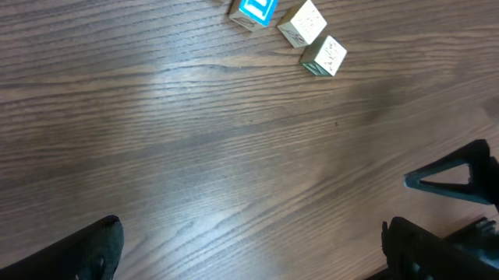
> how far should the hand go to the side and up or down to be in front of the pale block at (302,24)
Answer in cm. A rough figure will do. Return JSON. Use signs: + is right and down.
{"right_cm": 5, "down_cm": -7}
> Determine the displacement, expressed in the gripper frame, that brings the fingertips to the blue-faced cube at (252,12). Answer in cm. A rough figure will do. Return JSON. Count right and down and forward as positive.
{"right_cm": 0, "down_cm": -8, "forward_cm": 17}
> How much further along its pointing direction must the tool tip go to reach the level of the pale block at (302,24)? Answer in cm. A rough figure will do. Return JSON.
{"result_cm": 19}
